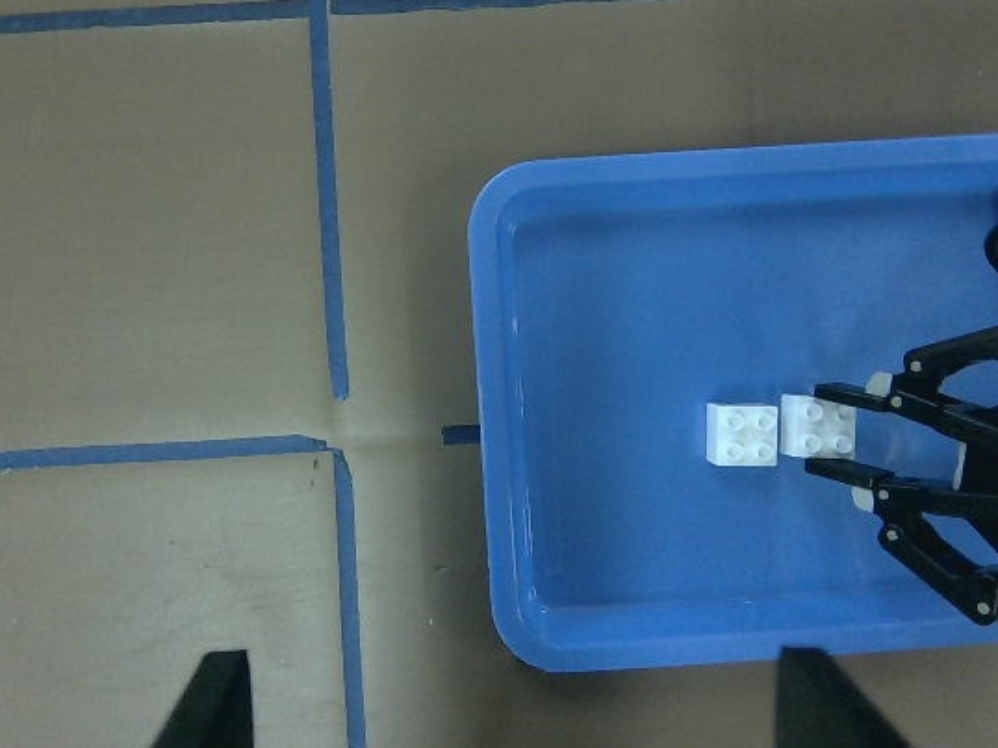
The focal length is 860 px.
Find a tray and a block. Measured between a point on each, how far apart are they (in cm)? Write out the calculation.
Tray: at (652, 288), depth ≈ 47.5 cm
Block: at (741, 429), depth ≈ 45.5 cm
Gap across the image ≈ 8.7 cm
Depth gap = 47.5 - 45.5 = 2.0 cm
Distance = √(gap across the image² + depth gap²) = √(8.7² + 2.0²) = 8.9 cm
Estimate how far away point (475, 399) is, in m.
0.477
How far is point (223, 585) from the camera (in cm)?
47.7
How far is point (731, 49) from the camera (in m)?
0.476
